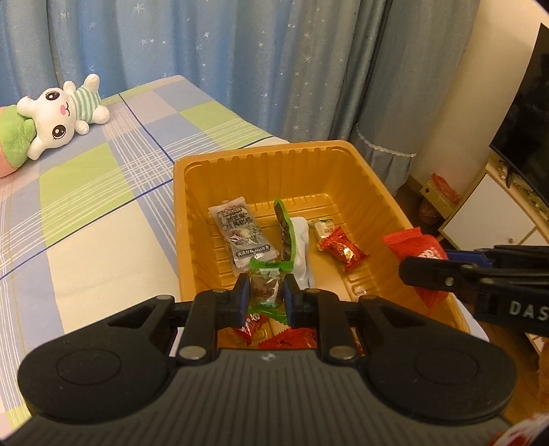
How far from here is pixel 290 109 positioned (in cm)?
116.2

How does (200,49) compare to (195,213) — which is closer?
(195,213)

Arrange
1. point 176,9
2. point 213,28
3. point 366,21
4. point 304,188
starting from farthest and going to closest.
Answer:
point 366,21
point 213,28
point 176,9
point 304,188

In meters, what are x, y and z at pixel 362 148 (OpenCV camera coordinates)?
(0.472, -0.349, 1.196)

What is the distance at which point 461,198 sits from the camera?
1.164 m

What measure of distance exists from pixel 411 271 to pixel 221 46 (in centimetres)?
85.8

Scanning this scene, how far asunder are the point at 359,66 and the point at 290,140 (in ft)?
1.743

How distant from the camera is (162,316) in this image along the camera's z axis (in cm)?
7.8

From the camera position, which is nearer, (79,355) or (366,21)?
(79,355)

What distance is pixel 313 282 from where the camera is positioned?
0.770 feet

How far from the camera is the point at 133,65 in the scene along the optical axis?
1.744 ft

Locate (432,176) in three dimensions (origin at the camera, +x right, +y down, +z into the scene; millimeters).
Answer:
(941, -235, 1239)

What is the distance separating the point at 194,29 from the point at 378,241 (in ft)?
2.560

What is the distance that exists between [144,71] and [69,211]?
19.07 inches

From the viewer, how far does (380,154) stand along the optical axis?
1151 millimetres

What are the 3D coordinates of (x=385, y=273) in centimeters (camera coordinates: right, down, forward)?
(12.3, 5.9, 24.4)

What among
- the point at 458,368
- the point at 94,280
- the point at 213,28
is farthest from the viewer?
the point at 213,28

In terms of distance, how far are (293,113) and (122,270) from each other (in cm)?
113.8

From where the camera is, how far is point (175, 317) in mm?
88

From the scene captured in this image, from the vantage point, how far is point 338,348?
0.203ft

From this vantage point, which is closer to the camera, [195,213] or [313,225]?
[195,213]

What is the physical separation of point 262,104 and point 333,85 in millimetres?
422

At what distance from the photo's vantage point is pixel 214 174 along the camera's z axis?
27.4 centimetres
